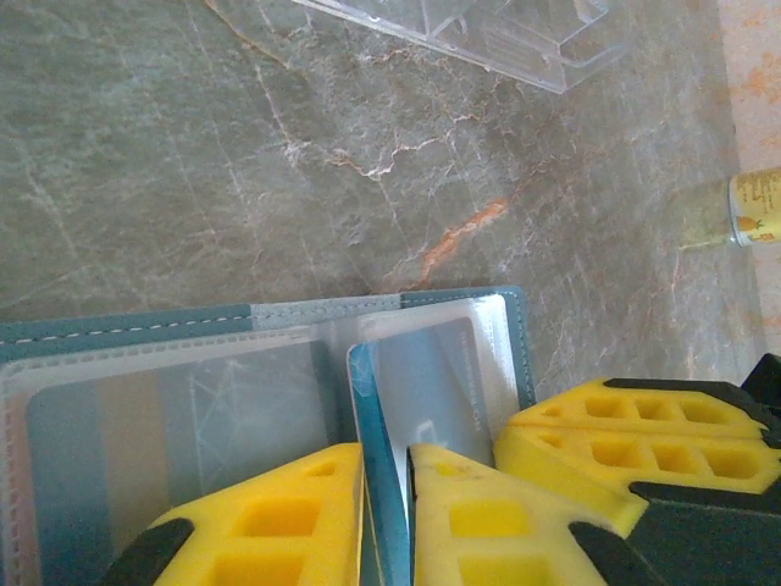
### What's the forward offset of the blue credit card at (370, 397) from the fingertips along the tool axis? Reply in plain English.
The remaining forward travel before the fingers are even with the blue credit card at (370, 397) is 1.1 cm.

